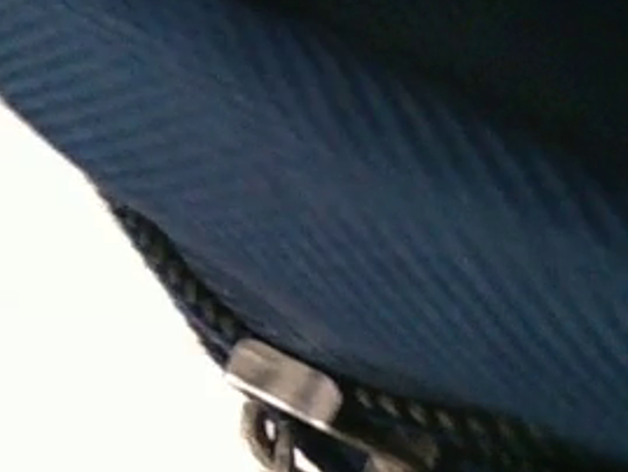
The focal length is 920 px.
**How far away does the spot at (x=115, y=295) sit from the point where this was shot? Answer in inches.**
About 5.7 in.

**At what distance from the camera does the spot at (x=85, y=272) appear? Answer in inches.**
It's about 5.8 in away.

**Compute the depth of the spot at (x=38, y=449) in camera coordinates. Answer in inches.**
Looks like 6.2 in.

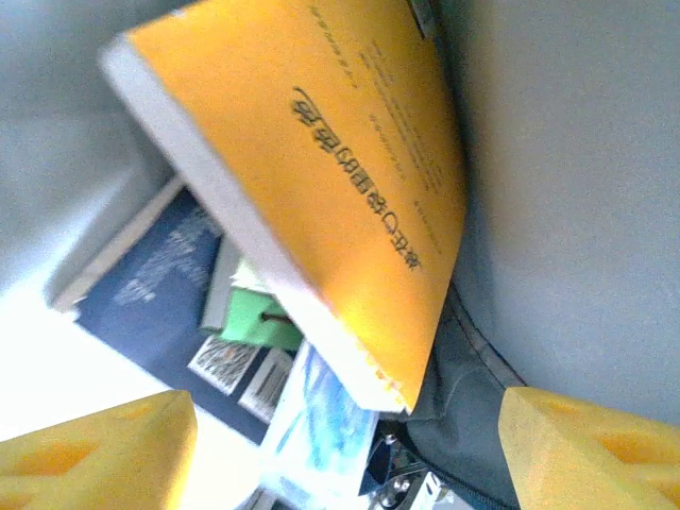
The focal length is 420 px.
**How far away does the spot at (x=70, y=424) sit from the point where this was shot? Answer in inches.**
About 2.9 in.

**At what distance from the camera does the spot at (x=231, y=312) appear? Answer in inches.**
It's about 6.3 in away.

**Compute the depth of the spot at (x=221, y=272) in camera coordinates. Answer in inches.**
Looks like 6.4 in.

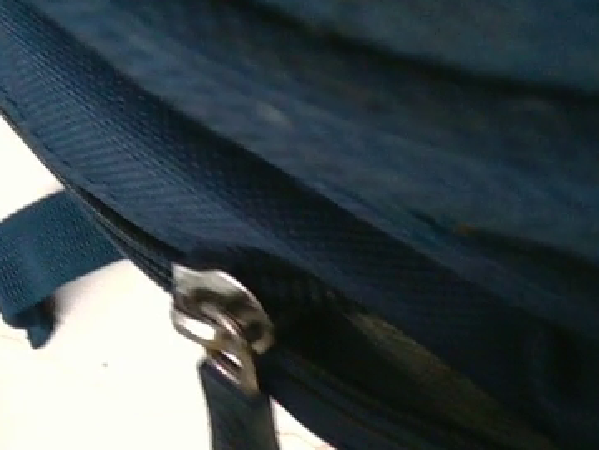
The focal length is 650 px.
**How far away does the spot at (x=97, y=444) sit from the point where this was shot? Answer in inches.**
About 7.7 in.

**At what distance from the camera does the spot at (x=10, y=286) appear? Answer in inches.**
It's about 7.5 in away.

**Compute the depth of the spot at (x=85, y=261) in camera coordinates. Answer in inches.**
Looks like 7.0 in.

